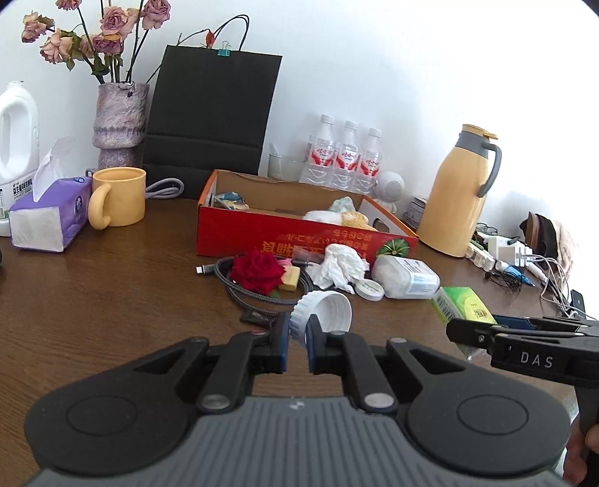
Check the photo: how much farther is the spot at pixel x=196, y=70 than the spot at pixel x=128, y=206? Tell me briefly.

0.076 meters more distance.

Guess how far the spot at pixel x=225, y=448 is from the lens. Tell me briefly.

Roughly 0.042 meters from the viewpoint.

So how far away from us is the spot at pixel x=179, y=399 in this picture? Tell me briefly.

0.056 meters or so.

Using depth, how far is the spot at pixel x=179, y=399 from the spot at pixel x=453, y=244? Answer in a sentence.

It comes to 0.659 meters.

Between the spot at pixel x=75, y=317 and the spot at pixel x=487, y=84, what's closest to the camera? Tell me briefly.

The spot at pixel x=75, y=317, I think.

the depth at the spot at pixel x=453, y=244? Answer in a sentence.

It's 0.583 meters away.

